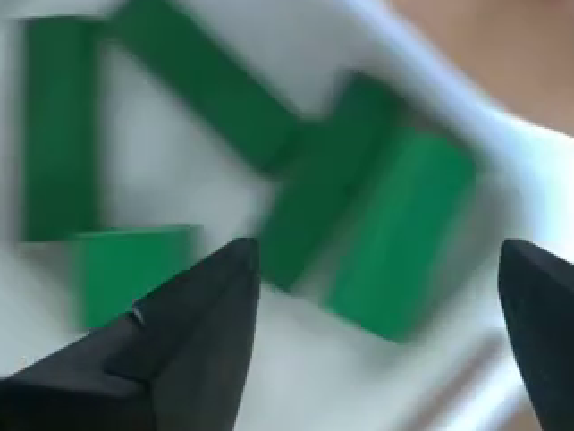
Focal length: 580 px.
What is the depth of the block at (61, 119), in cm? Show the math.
Physical span ≈ 7.4 cm
Endpoints: (61, 16), (61, 238)
Span in pixels = 238 − 16 = 222 px
Distance from the camera = focal length × physical span ÷ span in pixels = 580 × 7.4 ÷ 222 = 19.3 cm
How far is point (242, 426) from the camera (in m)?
0.20
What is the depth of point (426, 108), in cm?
19.5
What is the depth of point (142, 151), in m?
0.20
